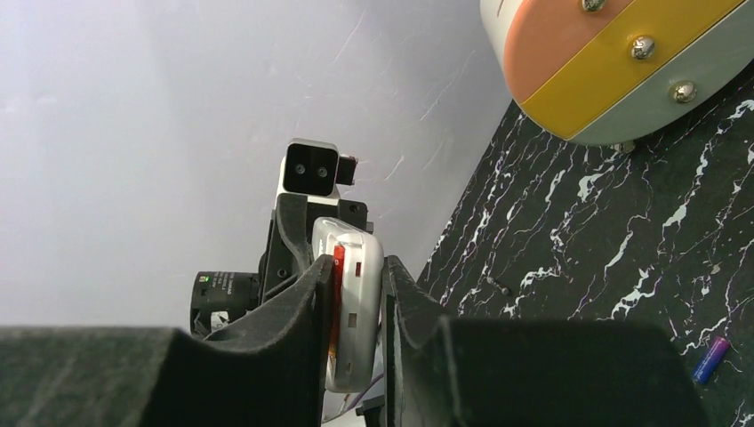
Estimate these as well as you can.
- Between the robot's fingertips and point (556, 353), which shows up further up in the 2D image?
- The robot's fingertips
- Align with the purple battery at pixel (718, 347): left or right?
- Right
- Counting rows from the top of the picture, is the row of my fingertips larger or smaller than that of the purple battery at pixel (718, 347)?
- Smaller
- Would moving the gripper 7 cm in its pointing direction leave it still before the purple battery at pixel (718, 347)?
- Nope
